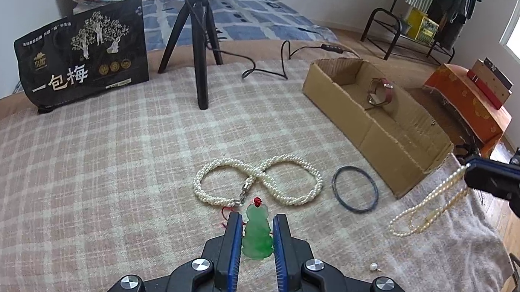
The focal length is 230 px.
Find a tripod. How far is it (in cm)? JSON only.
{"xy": [201, 11], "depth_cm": 27.4}
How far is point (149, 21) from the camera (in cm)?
56.3
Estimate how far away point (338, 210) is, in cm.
26.3
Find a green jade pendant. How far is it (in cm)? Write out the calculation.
Location: (258, 247)
Opposite edges: (257, 197), (257, 259)
Apparent size = 259 - 197 = 62 px
Actual size ≈ 3.4 cm
Distance = focal length · actual size / apparent size = 230 · 3.4 / 62 = 12.6 cm
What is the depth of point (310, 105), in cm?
38.3
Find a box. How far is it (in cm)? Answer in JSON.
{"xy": [389, 125], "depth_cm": 38.9}
